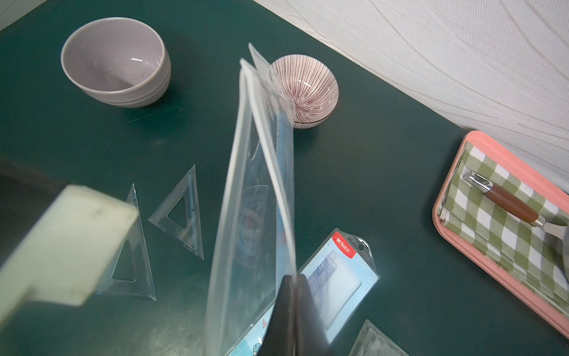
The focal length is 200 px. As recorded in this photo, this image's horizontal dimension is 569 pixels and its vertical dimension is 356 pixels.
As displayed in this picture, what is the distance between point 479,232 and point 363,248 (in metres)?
0.197

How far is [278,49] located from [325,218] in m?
0.309

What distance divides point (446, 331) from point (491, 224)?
182mm

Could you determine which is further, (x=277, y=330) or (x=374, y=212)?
(x=374, y=212)

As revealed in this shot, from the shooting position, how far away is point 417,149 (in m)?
0.367

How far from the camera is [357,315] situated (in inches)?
10.48

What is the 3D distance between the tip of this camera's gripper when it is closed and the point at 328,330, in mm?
206

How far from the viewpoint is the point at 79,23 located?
329 millimetres

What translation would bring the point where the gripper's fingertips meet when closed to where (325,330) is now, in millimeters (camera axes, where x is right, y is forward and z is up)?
(41, 152, -131)

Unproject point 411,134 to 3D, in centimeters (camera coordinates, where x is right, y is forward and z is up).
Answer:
(22.5, 37.6, 6.9)

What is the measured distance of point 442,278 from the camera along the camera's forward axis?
30.1cm

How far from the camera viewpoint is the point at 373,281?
27.8cm

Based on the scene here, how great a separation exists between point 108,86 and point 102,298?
0.834ft

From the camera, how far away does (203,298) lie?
24.5cm

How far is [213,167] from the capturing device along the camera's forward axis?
29.5cm

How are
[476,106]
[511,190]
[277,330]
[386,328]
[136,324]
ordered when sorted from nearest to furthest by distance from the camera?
[277,330] → [136,324] → [386,328] → [511,190] → [476,106]

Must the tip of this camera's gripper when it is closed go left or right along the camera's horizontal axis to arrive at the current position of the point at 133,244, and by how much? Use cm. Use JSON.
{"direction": "left", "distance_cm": 20.0}

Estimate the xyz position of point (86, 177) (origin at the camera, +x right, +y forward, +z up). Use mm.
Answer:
(-272, 264, -5)

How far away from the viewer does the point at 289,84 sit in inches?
12.97

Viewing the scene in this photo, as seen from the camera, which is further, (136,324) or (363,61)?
(363,61)

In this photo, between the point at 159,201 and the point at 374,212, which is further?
the point at 374,212

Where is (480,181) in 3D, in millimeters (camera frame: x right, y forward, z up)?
(323, 342, -13)

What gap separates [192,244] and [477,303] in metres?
0.421

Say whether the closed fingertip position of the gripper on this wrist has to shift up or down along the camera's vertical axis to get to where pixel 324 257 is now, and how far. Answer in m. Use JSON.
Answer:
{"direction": "down", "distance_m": 0.059}

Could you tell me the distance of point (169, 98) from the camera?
31.6 centimetres

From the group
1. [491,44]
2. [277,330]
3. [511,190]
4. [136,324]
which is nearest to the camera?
[277,330]

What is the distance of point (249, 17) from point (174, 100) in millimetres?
222
